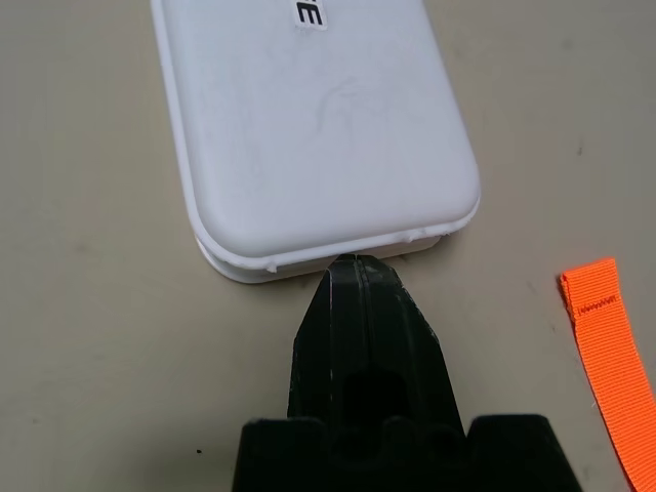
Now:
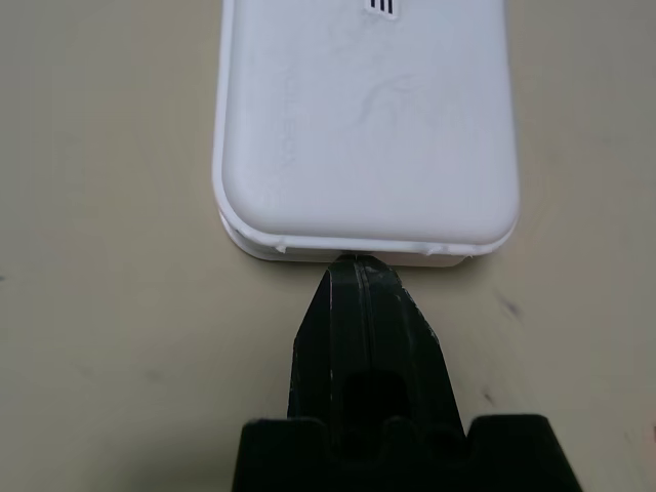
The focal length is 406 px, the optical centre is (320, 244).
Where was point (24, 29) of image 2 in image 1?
out of view
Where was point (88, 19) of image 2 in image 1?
out of view
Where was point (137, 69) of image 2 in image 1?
out of view
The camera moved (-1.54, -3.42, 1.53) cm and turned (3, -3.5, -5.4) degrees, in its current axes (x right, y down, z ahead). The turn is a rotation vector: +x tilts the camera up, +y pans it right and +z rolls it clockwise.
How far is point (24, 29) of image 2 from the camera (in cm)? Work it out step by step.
Same point in image 1: out of view, so can't triangulate
Depth ≈ 12.1 cm
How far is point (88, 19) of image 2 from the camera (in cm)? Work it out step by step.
Same point in image 1: out of view, so can't triangulate
Depth ≈ 12.7 cm
